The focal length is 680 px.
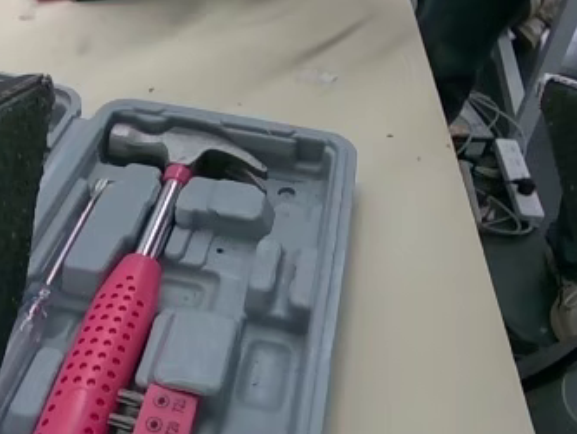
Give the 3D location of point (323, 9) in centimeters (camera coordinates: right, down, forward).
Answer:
(2.1, -13.0, 41.7)

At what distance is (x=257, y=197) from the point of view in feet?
0.890

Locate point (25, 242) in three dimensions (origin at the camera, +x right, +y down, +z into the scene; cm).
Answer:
(-3.4, 0.3, 8.7)

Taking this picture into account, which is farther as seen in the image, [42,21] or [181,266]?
[42,21]

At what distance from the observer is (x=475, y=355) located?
265 mm

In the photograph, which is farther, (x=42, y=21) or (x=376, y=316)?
(x=42, y=21)

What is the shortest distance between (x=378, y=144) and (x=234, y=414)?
0.534 ft

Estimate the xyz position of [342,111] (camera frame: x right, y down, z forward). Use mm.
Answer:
(27, -55, 351)

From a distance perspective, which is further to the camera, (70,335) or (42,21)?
(42,21)

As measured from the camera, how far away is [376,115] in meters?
0.351

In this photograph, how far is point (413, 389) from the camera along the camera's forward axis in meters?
0.250

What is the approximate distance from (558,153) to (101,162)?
0.226 m

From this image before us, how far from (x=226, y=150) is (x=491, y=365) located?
0.134 metres

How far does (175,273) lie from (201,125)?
2.76 inches

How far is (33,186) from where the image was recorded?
0.092 metres

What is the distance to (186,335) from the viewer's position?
0.219 metres

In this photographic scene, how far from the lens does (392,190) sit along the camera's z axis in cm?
31.7

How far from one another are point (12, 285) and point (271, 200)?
208mm

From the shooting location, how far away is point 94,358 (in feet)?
0.693

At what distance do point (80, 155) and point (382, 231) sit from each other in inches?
5.21

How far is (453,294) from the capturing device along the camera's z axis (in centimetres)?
28.1
